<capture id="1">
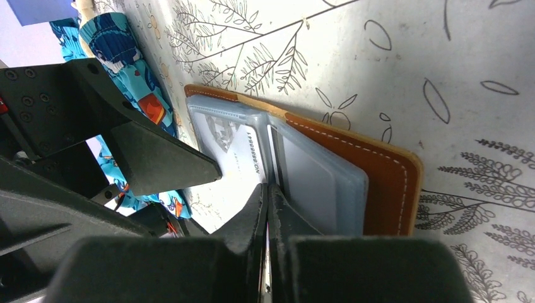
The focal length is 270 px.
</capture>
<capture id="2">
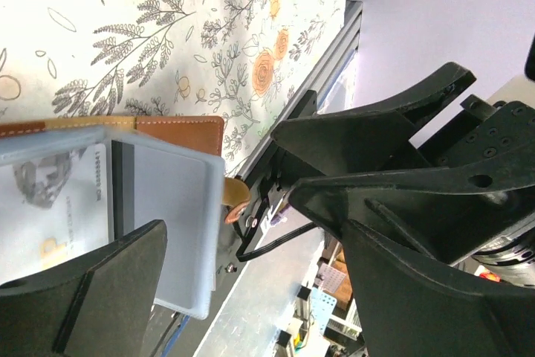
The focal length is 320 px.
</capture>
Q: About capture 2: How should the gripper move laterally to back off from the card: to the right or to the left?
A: right
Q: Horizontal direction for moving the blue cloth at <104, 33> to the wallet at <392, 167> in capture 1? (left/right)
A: right
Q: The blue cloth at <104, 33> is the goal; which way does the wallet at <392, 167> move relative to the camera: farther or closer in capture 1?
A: farther
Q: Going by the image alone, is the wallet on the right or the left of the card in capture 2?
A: right
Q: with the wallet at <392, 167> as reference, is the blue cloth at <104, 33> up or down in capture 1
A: up
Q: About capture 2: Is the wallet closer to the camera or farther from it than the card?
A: farther
